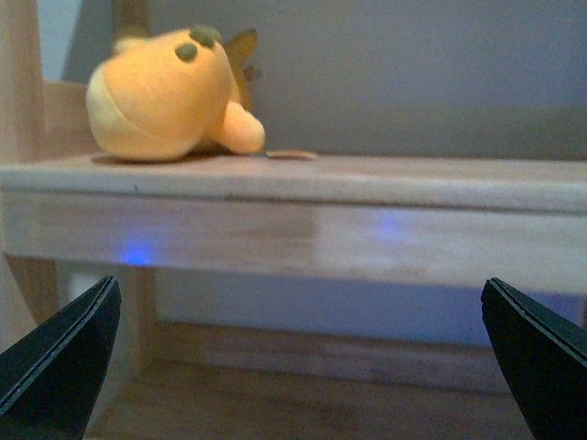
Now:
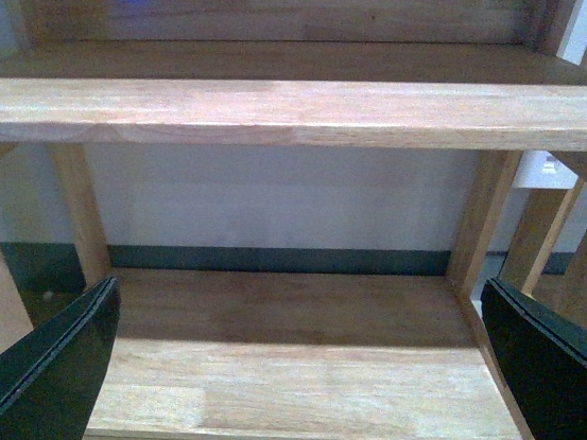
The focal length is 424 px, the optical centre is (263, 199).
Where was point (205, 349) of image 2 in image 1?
out of view
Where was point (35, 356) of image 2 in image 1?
on the gripper
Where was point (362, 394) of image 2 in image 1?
out of view
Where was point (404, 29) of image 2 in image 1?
[463, 381]
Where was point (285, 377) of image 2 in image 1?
out of view
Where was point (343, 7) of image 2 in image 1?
[405, 360]
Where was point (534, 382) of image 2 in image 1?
on the gripper
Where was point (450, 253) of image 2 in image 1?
out of view
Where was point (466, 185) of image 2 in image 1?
out of view
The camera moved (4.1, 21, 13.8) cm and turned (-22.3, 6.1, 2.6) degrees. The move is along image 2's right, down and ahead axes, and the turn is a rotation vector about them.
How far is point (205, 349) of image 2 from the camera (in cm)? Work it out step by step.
Match in image 1: out of view, so can't triangulate
Depth by eye ≈ 63.5 cm
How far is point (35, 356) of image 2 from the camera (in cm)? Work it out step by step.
Match in image 1: it moves with the camera, so can't triangulate
Depth by eye ≈ 7.2 cm
